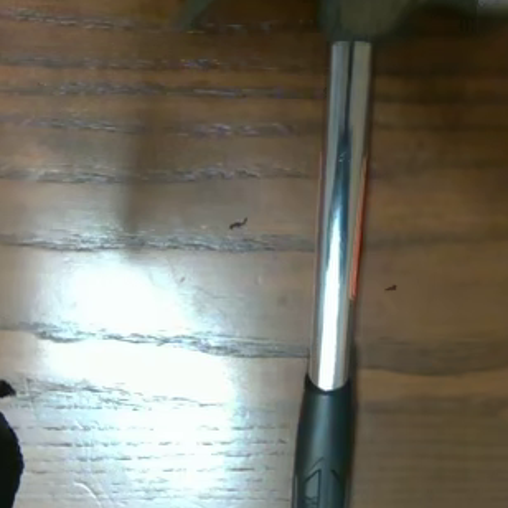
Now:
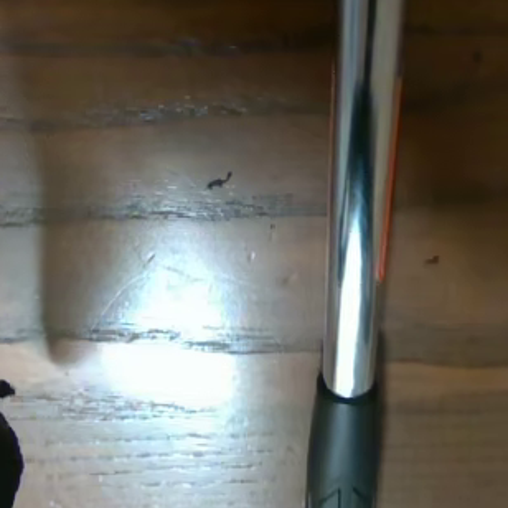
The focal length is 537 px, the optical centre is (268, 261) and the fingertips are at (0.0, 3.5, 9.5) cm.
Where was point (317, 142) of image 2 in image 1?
[310, 198]
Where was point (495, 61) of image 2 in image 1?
[435, 148]
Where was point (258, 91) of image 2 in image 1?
[270, 162]
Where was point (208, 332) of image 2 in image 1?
[222, 339]
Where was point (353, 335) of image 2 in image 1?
[333, 340]
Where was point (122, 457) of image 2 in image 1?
[146, 444]
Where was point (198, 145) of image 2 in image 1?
[225, 198]
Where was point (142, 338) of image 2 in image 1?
[171, 342]
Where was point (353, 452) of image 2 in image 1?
[332, 437]
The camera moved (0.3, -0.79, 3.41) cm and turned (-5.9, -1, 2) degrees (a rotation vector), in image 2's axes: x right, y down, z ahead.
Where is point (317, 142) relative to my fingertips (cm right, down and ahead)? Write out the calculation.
Same point in image 1: (310, 198)
Lens distortion: small
With the camera's turn undone = (310, 198) rotated by (5.9, 1, -2) degrees = (317, 139)
Disparity in y = 139 - 142 = -3 px, too small to triangulate
Estimated depth ~ 8.8 cm
Right of the camera = (x - centre x) * depth / focal length = (317 - 268) * 8.8 / 537 = 0.8 cm
Down from the camera = (y - centre y) * depth / focal length = (142 - 261) * 8.8 / 537 = -2.0 cm
Offset = (right, down, depth) - fingertips = (0.8, -2.0, 8.8) - (0.0, 3.5, 9.5) = (0.8, -5.5, -0.7) cm
Between the fingers? no
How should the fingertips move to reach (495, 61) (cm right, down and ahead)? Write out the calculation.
Same point in image 1: (435, 148)
Lens distortion: small
With the camera's turn undone = (435, 148) rotated by (5.9, 1, -2) degrees = (445, 82)
Disparity in x = 445 - 495 = -50 px
Pixels from centre = 445 - 268 = 177 px
Depth = (focal length * move right - pixels from centre * move ahead) / disparity = (537 * 0.3 - 177 * 3.41) / (-50) = (161.1 - 603.57) / (-50) = -442.47 / (-50) = 8.8 cm
Right of the camera = (x - centre x) * depth / focal length = (495 - 268) * 8.8 / 537 = 3.7 cm
Down from the camera = (y - centre y) * depth / focal length = (61 - 261) * 8.8 / 537 = -3.3 cm
Offset = (right, down, depth) - fingertips = (3.7, -3.3, 8.8) - (0.0, 3.5, 9.5) = (3.7, -6.8, -0.7) cm
Between the fingers? no
